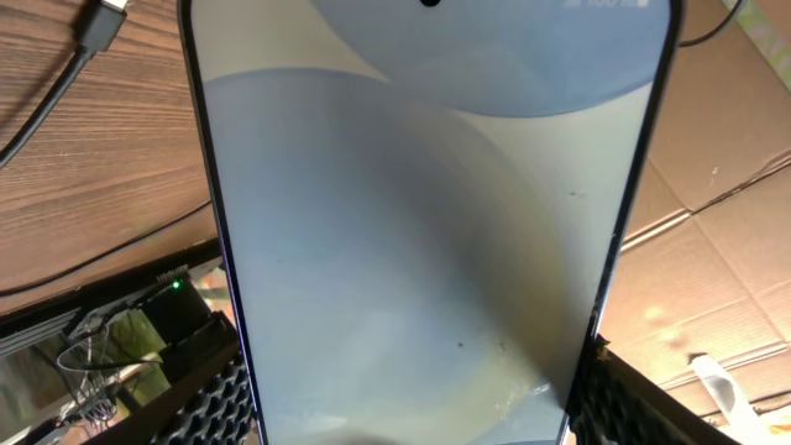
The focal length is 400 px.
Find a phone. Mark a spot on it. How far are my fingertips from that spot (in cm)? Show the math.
Where the fingertips would meet: pixel (392, 365), depth ≈ 9.5 cm
Phone: pixel (424, 125), depth ≈ 6.5 cm
Ahead = object depth - fingertip depth = 6.5 - 9.5 = -3.0 cm
Right of the fingertips ≈ 0.5 cm
Down from the fingertips ≈ -4.9 cm
Total distance = sqrt(ahead^2 + right^2 + down^2) = sqrt((-3.0)^2 + 0.5^2 + (-4.9)^2) = 5.8 cm
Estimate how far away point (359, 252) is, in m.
0.07
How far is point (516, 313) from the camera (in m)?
0.08
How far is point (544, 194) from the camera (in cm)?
6.9
